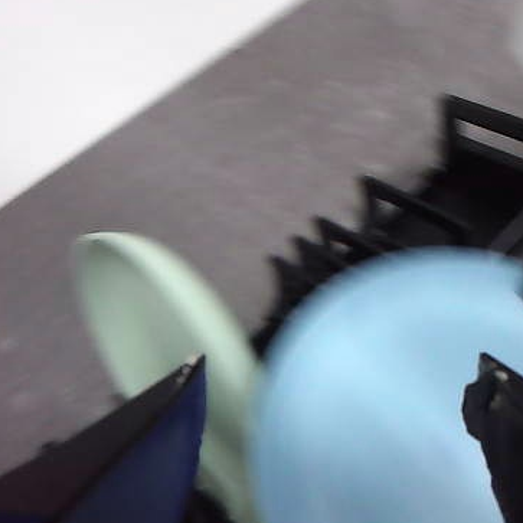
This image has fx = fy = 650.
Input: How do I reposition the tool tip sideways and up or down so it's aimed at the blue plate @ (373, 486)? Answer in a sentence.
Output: The lateral and vertical move bringing the gripper in line with the blue plate is 1.2 cm to the right and 9.9 cm down.
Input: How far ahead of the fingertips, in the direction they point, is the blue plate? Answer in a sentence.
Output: The remaining forward travel before the fingers are even with the blue plate is 8.3 cm.
